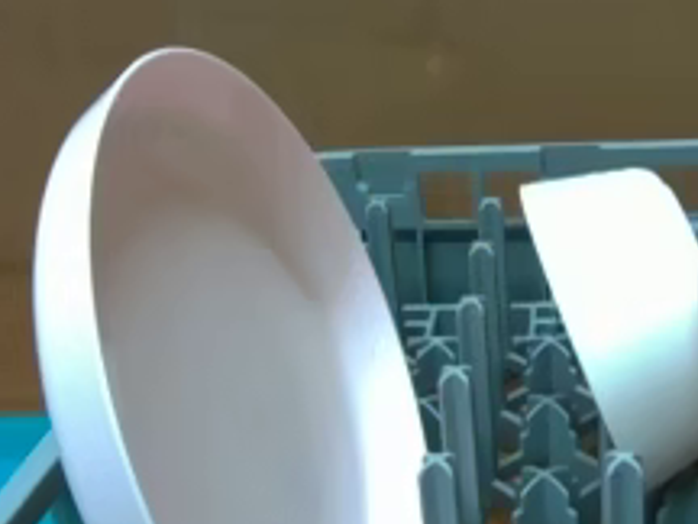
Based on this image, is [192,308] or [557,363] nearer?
[192,308]

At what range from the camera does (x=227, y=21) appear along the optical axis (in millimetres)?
625

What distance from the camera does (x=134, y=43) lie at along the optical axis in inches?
25.52

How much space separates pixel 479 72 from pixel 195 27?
0.167 metres

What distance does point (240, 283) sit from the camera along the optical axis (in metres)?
0.325

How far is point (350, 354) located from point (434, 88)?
277 millimetres

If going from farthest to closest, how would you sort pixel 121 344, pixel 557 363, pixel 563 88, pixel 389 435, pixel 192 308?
pixel 563 88
pixel 557 363
pixel 389 435
pixel 192 308
pixel 121 344

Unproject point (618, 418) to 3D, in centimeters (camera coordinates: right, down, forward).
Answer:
(8.2, 4.8, 31.1)

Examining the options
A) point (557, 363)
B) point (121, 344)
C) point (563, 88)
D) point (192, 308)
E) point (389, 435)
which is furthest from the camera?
point (563, 88)

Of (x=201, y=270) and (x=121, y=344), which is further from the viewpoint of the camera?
(x=201, y=270)

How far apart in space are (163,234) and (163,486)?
71 millimetres

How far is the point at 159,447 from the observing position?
26.2 cm

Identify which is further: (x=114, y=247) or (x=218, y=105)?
(x=218, y=105)

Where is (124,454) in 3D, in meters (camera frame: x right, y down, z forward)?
(-0.041, 0.036, 0.202)

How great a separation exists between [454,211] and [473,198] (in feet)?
0.055

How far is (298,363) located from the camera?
0.341m

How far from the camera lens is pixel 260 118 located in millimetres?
324

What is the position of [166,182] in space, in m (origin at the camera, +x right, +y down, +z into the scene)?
(-0.047, -0.021, 0.295)

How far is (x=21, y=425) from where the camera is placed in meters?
0.503

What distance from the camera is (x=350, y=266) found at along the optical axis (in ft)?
1.212

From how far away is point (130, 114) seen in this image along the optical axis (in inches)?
10.47

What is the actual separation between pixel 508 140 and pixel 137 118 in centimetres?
36.3

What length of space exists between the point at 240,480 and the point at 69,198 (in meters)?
0.099
